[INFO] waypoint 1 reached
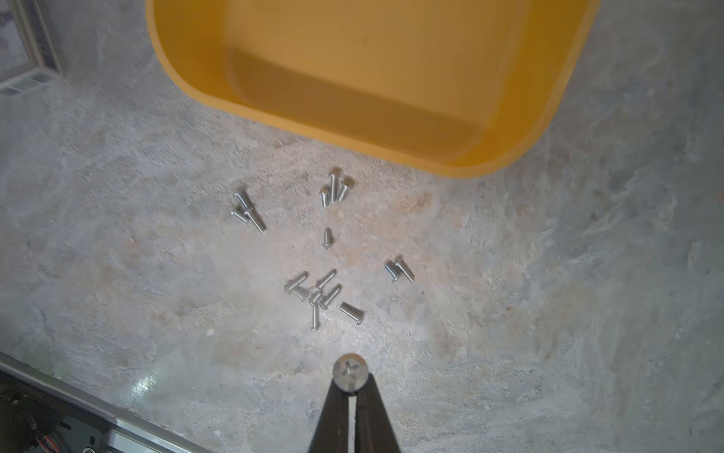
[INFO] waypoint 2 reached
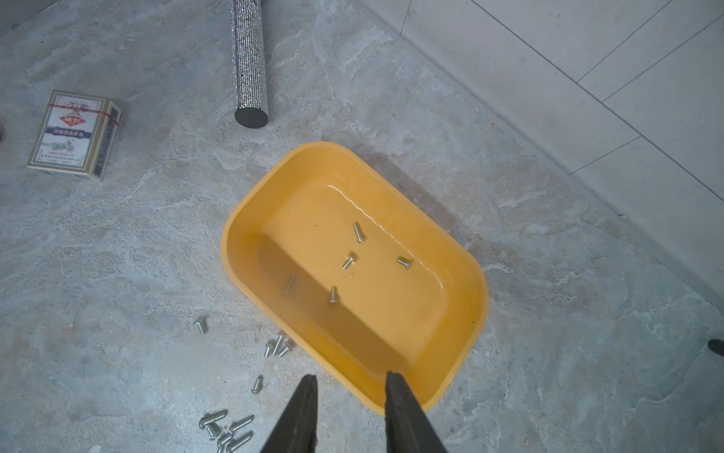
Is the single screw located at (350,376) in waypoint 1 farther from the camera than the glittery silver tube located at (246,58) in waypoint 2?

no

